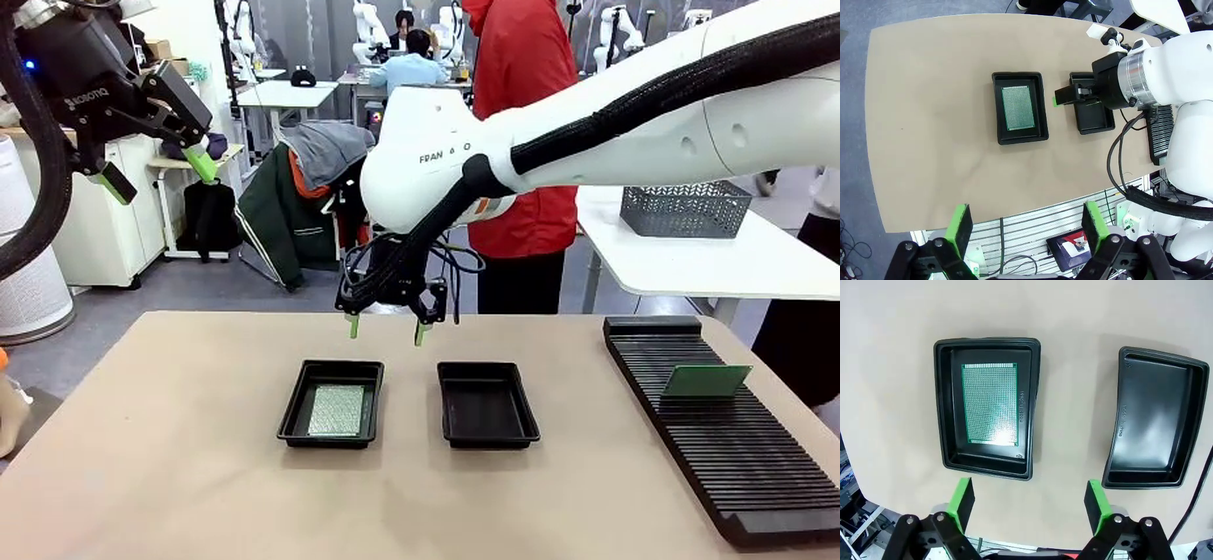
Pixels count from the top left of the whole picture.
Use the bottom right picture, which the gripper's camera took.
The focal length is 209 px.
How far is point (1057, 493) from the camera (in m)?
0.33
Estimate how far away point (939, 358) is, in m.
0.25
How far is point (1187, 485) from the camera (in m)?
0.28
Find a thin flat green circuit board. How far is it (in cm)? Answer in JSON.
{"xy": [990, 404], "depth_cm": 29.2}
